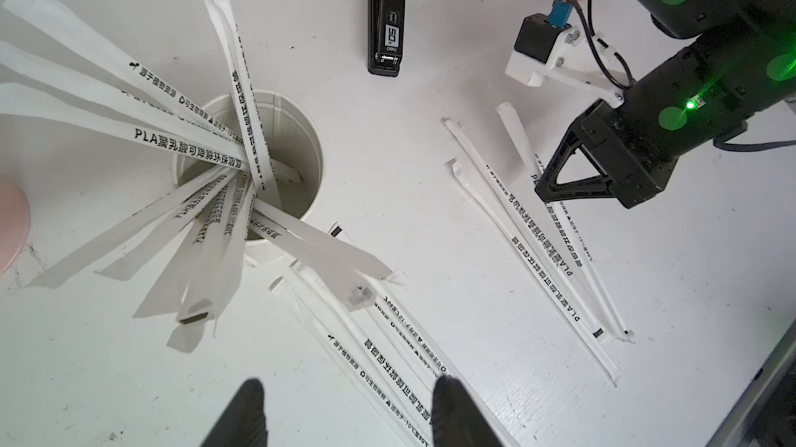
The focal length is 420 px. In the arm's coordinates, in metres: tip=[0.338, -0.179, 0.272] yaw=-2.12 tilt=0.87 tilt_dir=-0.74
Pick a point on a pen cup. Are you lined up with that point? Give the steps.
Pen cup: pixel (290, 134)
Spot straight below the gripper: (290, 357)
Offset right in the picture ≈ -0.012 m
Offset up in the picture ≈ 0.144 m
Picture right, in the arm's axes = (cos(yaw), sin(yaw)) = (cos(-2.12), sin(-2.12)) = (-0.522, -0.853)
Picture up, in the arm's axes = (-sin(yaw), cos(yaw)) = (0.853, -0.522)
Move = offset right × picture right + offset up × picture up = -0.012 × (-0.522, -0.853) + 0.144 × (0.853, -0.522) = (0.129, -0.065) m
Target = tip + move = (0.338, -0.179) + (0.129, -0.065) = (0.467, -0.244) m
Distance to move = √(0.129² + (-0.065)²) = 0.144 m
Lined up (within 0.02 m)? 0.144 ≥ 0.02, so no
